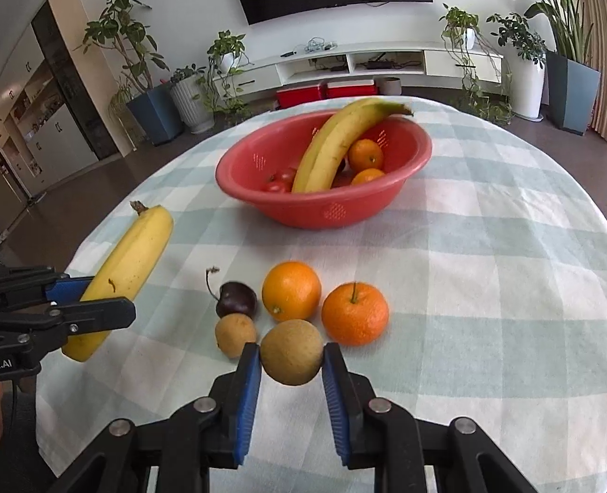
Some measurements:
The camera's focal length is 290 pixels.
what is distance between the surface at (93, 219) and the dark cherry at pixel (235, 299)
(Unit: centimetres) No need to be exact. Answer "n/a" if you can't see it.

roughly 215 centimetres

